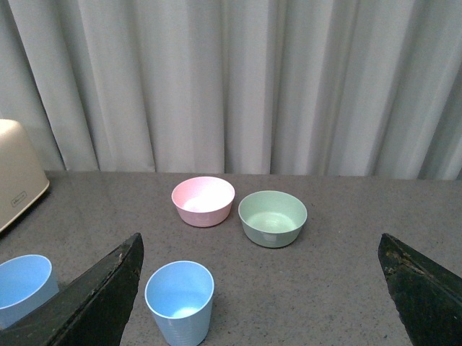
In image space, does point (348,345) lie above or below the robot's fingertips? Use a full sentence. Point (348,345) appears below the robot's fingertips in the photo.
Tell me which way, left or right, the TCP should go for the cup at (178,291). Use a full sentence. For alignment with the cup at (178,291), the direction of travel is left.
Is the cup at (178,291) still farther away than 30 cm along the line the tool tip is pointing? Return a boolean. false
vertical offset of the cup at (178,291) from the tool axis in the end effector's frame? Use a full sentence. In the end effector's frame, the vertical correction needed to align with the cup at (178,291) is 24.5 cm down.
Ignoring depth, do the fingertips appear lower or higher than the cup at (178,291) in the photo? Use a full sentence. In the photo, the fingertips appear higher than the cup at (178,291).
